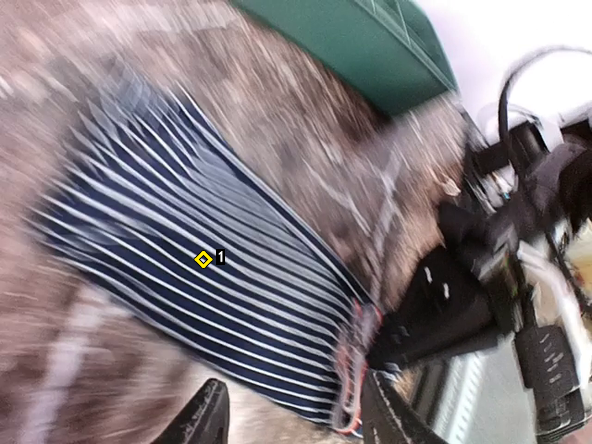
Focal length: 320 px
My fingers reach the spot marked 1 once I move 4.7cm left, 0.4cm up and 7.7cm forward.
